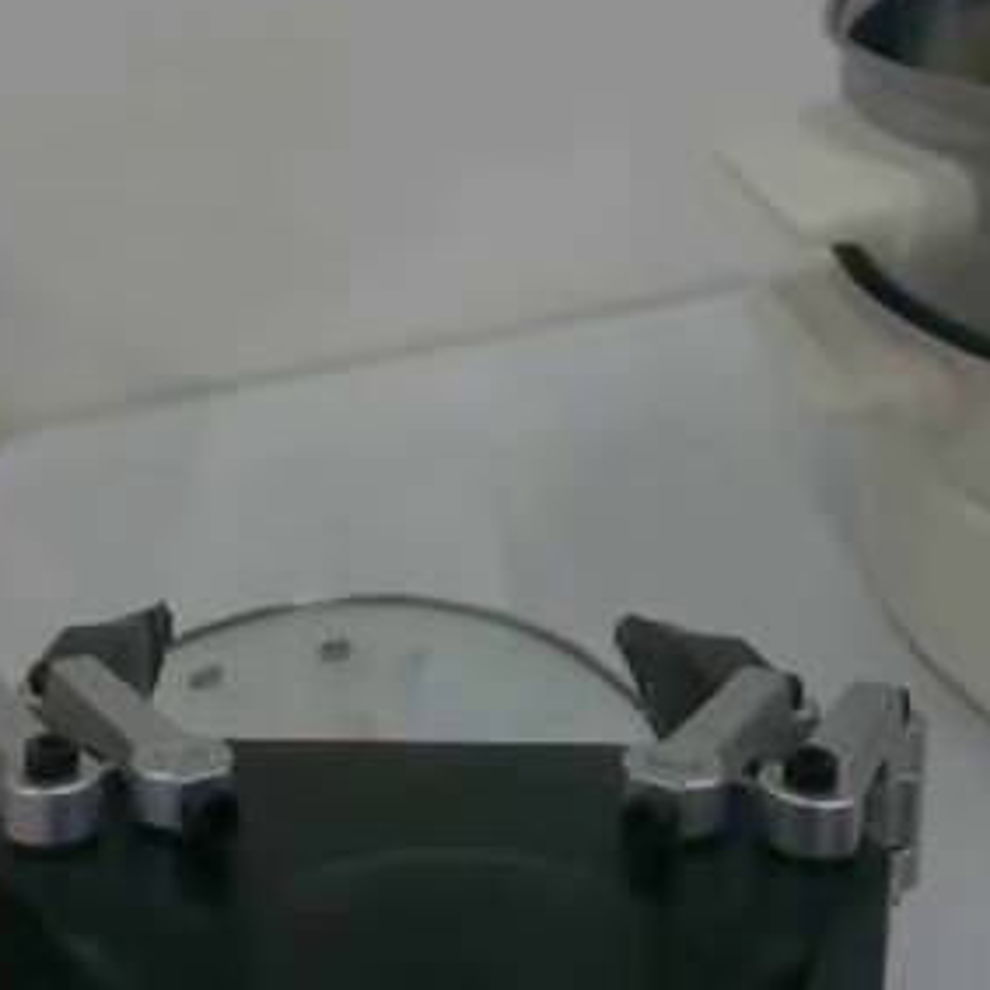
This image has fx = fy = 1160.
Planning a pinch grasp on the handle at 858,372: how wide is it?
It's about 3.4 cm across.
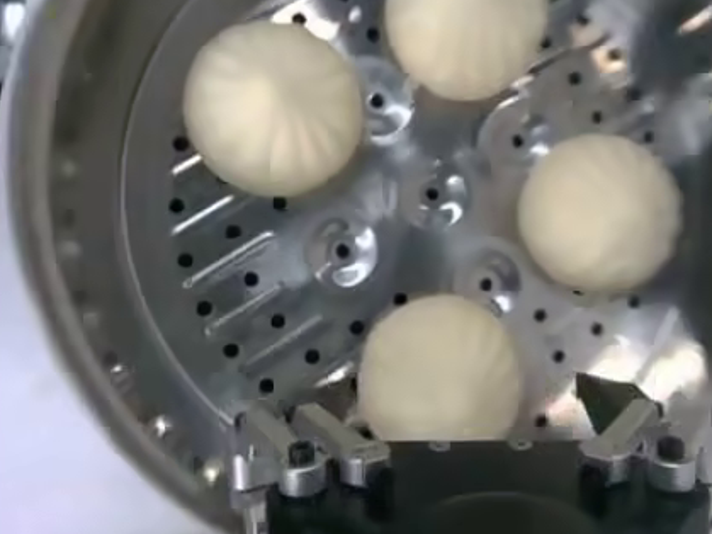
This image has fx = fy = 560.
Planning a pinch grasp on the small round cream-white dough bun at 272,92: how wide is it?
It's about 7.2 cm across.
